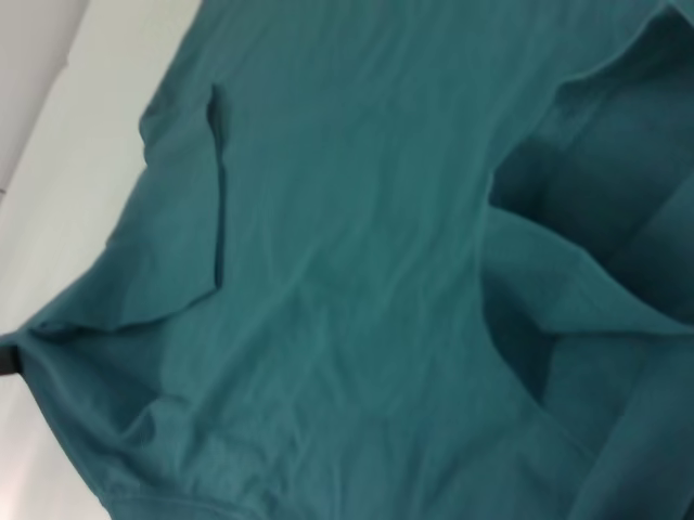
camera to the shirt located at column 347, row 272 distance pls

Roughly 33.3 cm from the viewpoint.

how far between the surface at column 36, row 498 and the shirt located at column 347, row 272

About 31.7 cm apart.

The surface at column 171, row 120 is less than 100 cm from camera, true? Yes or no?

yes

